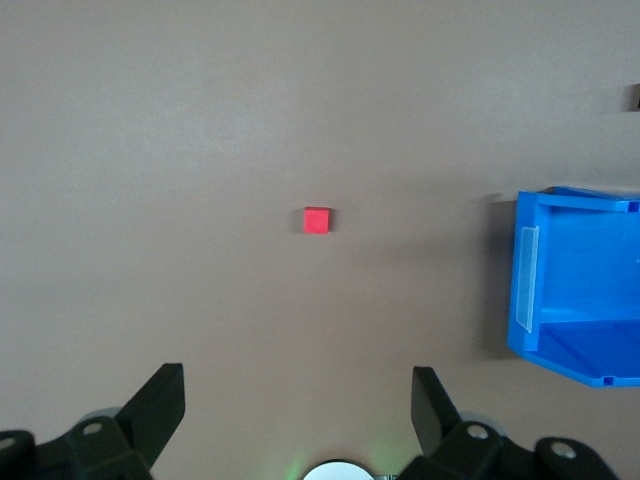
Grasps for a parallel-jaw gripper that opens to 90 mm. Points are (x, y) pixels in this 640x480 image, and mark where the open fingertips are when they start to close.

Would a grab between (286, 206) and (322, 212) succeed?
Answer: No

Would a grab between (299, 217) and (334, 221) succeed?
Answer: Yes

